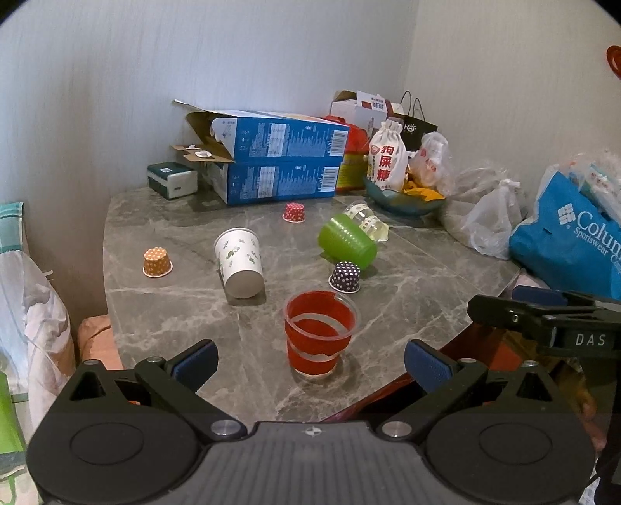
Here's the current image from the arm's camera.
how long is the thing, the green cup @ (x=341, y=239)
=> 98 mm
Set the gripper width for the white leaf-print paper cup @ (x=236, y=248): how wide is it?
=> 59 mm
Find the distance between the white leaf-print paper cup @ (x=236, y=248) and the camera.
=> 372 mm
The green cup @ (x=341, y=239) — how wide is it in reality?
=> 64 mm
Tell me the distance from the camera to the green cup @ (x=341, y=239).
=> 460 mm
